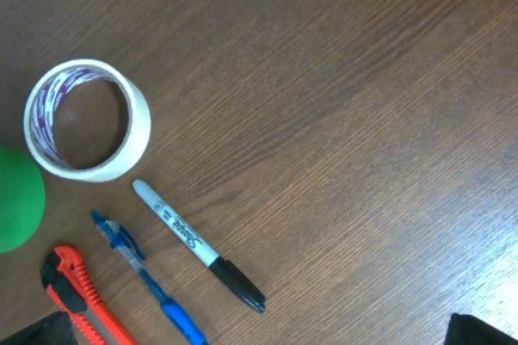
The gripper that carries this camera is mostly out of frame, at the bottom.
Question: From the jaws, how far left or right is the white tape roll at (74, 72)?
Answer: 5.8 inches left

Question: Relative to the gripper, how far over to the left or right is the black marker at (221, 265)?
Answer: 1.3 inches left

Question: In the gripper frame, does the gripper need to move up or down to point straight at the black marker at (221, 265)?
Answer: down

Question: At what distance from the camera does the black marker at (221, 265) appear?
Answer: 11.2 inches

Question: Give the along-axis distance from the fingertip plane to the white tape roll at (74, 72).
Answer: 9.2 inches

